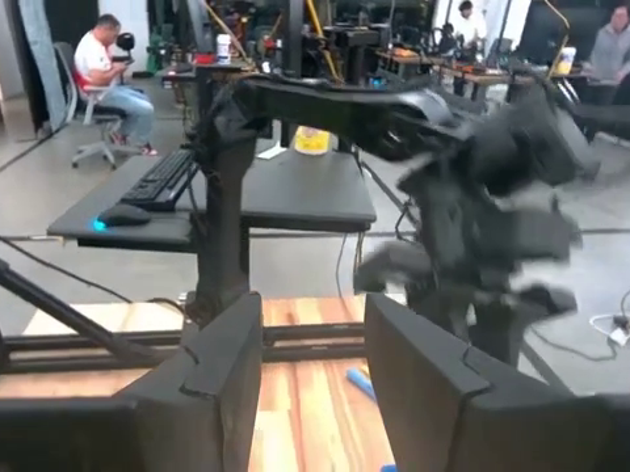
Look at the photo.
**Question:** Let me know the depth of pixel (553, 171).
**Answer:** Approximately 1.1 ft

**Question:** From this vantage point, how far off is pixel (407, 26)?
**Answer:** Approximately 18.2 ft

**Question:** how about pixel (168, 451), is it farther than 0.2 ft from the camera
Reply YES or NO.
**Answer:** NO

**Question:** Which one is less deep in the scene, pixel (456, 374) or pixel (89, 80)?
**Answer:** Pixel (456, 374)

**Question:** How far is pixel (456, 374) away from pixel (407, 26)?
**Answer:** Approximately 20.4 ft

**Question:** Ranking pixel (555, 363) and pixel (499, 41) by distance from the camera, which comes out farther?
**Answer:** Pixel (499, 41)

